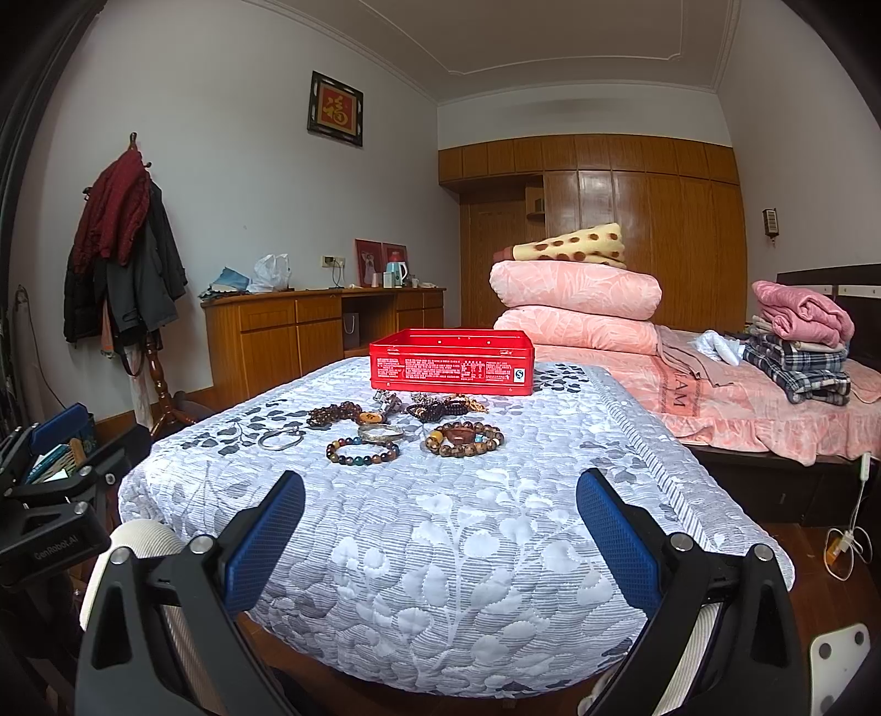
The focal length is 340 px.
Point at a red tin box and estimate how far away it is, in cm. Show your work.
Position in the image: (452, 361)
Edge pixels: (370, 359), (533, 364)
Span in the image = sqrt((533 - 370)^2 + (364 - 359)^2) = 163 px
Physical span: about 23.8 cm
Depth = focal length * physical span / span in the image = 340 * 23.8 / 163 = 49.6 cm
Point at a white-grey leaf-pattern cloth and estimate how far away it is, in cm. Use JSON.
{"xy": [441, 540], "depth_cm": 18.7}
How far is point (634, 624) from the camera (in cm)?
13.0
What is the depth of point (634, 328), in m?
1.04
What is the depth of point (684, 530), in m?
0.16
